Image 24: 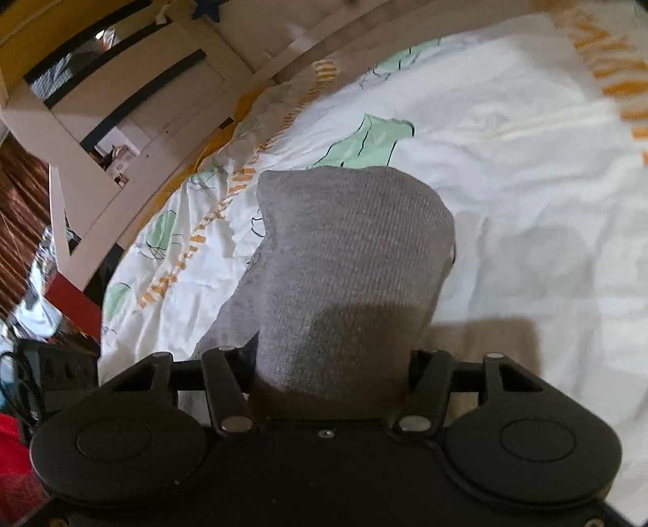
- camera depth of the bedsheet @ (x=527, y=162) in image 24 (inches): 7.8
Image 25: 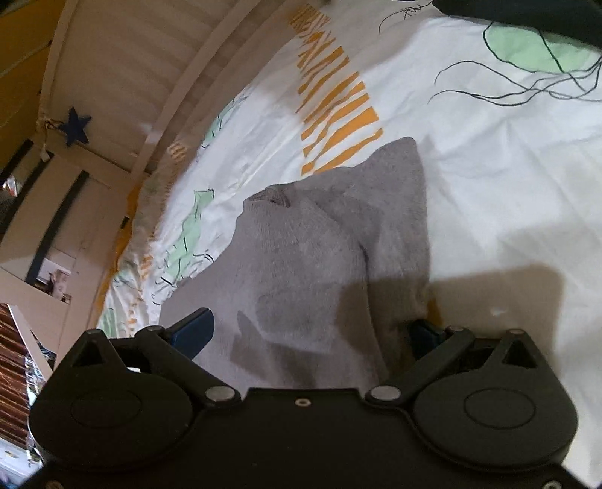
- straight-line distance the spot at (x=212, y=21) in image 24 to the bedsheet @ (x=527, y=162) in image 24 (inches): 59.7
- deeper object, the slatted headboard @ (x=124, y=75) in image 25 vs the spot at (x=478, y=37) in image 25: slatted headboard @ (x=124, y=75) in image 25
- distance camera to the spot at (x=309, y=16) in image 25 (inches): 23.4
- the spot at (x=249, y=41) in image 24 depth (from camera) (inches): 42.9
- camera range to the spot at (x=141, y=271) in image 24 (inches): 26.6
